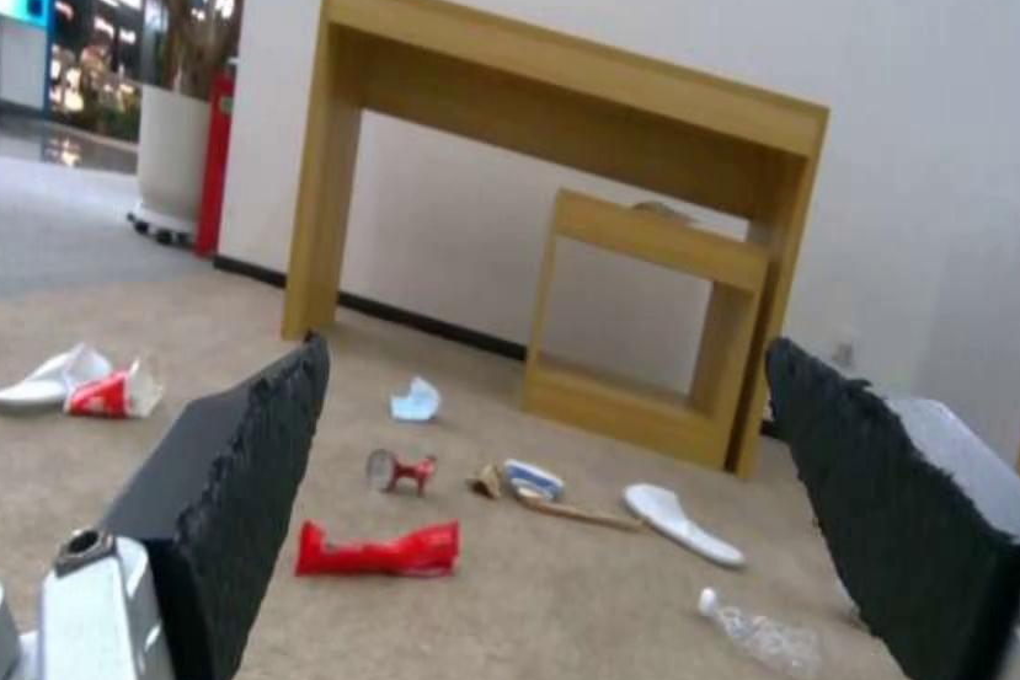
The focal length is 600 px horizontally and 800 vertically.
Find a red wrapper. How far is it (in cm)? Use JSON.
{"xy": [425, 552], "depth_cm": 81.8}
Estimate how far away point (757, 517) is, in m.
1.40
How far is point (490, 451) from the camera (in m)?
1.33
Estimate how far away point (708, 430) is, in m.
1.64
